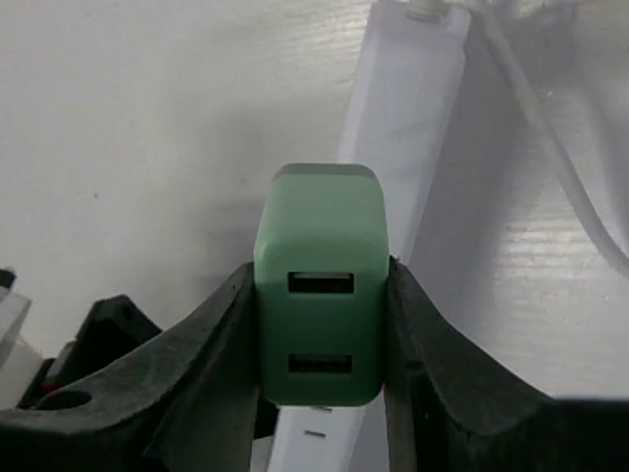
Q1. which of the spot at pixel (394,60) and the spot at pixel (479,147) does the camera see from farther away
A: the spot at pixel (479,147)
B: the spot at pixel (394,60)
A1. A: the spot at pixel (479,147)

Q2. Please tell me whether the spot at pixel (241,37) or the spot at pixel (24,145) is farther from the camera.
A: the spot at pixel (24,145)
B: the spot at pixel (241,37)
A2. A: the spot at pixel (24,145)

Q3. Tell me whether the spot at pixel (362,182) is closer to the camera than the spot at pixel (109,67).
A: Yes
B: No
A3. A: Yes

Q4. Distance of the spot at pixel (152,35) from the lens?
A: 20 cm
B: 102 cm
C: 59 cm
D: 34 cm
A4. D: 34 cm

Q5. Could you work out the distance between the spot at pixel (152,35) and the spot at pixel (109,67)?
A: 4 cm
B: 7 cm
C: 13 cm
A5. A: 4 cm

